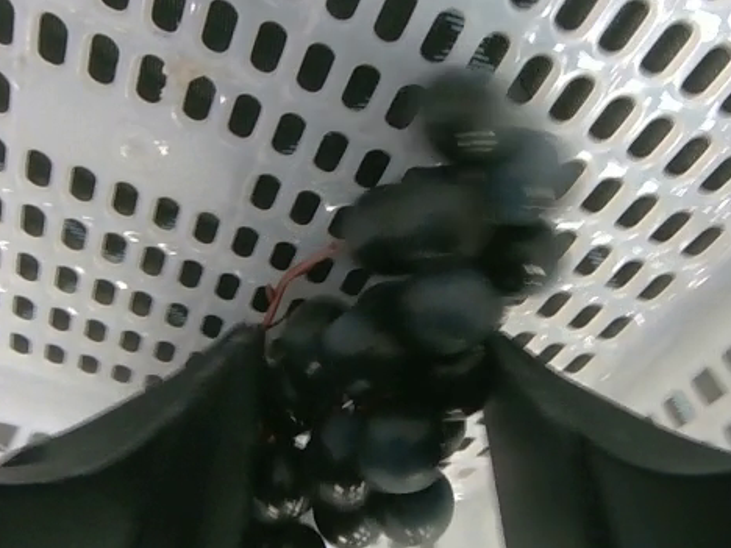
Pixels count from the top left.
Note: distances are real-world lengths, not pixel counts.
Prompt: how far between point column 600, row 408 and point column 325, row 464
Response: Around 60 millimeters

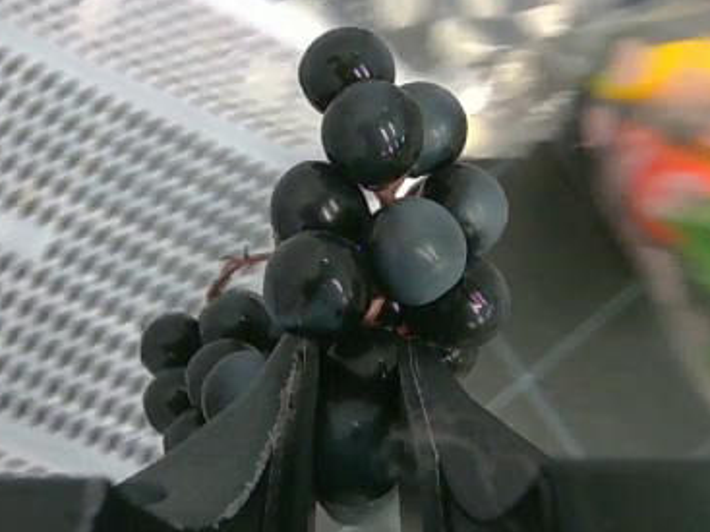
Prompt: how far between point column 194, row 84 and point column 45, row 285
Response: Around 129 millimeters

